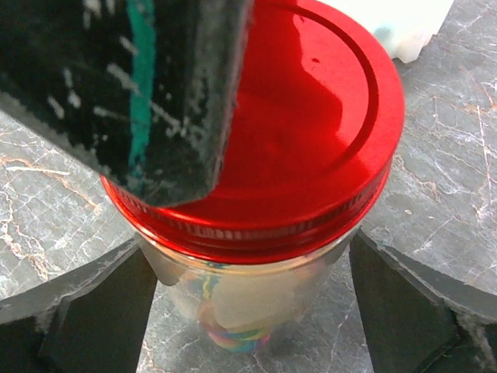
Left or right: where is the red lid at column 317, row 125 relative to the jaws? Right
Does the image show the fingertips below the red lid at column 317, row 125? Yes
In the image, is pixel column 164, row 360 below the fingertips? Yes
